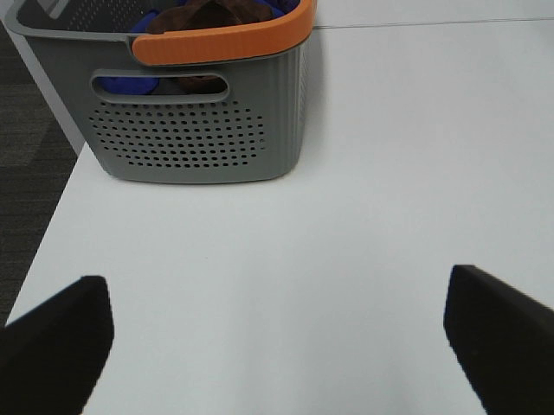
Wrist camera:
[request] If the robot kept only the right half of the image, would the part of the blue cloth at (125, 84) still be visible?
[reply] No.
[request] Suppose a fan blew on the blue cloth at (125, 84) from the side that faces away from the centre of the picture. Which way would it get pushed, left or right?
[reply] Right.
